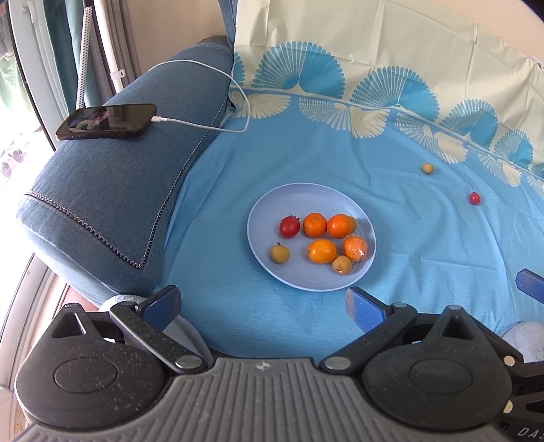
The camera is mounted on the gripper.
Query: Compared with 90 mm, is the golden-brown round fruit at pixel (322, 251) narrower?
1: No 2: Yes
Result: 2
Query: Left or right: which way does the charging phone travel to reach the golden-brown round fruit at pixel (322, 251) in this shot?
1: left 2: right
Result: 2
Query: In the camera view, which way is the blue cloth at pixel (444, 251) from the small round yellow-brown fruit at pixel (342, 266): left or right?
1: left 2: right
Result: 2
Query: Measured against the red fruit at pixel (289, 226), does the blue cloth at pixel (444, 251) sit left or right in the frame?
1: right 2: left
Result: 1
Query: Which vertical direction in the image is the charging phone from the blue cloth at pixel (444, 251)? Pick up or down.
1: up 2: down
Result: 1
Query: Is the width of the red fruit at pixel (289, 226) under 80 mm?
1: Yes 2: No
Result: 1
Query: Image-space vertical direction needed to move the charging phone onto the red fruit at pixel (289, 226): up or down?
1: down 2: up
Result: 1
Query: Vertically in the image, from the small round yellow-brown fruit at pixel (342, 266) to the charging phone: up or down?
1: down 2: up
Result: 2
